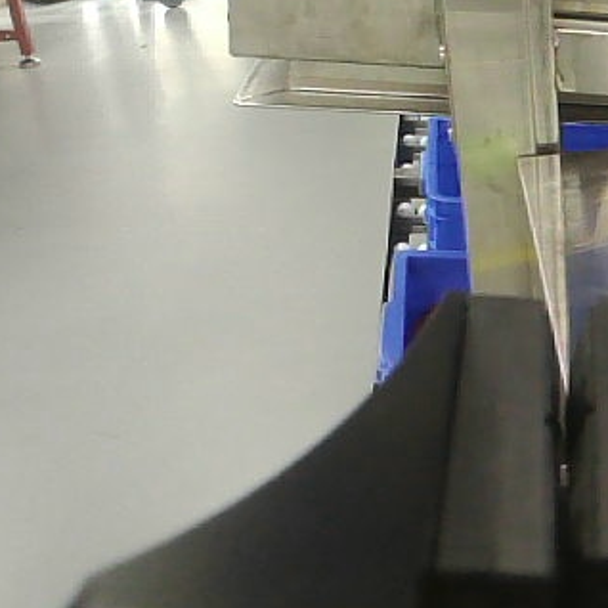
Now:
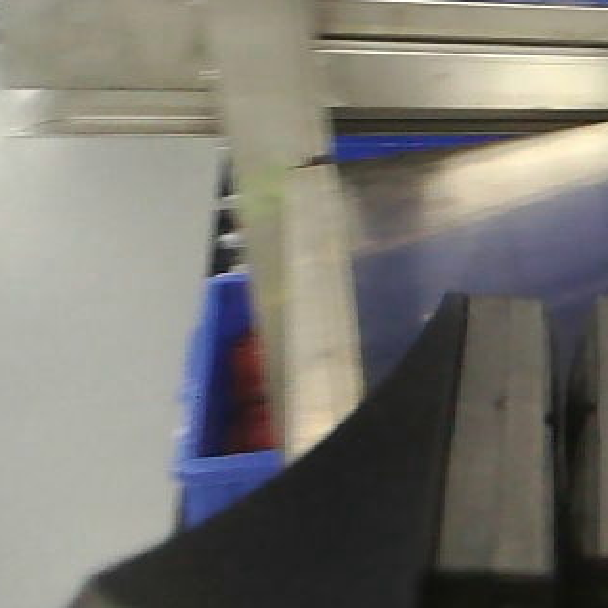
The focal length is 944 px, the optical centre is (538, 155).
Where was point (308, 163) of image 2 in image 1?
[537, 151]
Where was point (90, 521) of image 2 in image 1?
[261, 477]
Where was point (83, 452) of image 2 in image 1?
[255, 407]
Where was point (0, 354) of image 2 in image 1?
[181, 304]
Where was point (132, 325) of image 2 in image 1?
[302, 286]
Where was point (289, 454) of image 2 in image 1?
hidden
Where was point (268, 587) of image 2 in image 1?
on the gripper
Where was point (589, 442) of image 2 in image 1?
on the gripper
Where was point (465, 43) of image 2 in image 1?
out of view
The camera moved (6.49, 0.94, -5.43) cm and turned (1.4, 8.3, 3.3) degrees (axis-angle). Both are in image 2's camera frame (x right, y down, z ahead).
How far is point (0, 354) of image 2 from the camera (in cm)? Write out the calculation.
In image 1: (181, 304)
Lens distortion: too large to triangulate
Depth by eye ≈ 171.3 cm
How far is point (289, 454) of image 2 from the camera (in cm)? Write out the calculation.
In image 1: hidden, so can't triangulate
Depth by eye ≈ 36.3 cm
